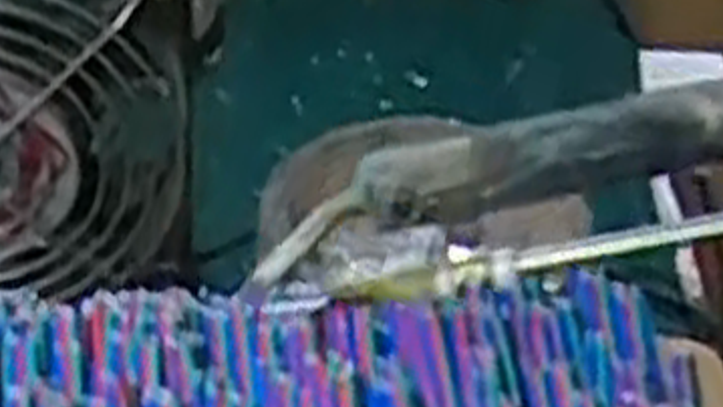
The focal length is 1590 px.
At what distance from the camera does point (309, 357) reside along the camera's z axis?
29.1 centimetres

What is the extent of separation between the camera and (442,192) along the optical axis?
250mm

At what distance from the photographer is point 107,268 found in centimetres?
41.8

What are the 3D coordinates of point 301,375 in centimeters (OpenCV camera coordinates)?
(-1.1, 3.1, 28.9)

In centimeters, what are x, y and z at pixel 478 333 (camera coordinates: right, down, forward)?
(2.1, 2.4, 29.6)

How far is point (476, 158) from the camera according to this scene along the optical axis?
9.79 inches

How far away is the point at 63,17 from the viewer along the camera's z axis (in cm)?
37.5

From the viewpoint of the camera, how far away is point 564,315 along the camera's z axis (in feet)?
0.99

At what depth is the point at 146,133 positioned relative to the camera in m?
0.40

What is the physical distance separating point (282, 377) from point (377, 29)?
295 millimetres

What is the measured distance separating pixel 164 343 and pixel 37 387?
2.5 cm

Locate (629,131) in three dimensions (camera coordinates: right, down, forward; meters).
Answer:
(0.041, -0.011, 0.245)

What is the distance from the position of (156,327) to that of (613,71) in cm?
27.2

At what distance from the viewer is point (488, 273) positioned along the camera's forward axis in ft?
0.85

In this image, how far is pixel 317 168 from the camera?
463 millimetres
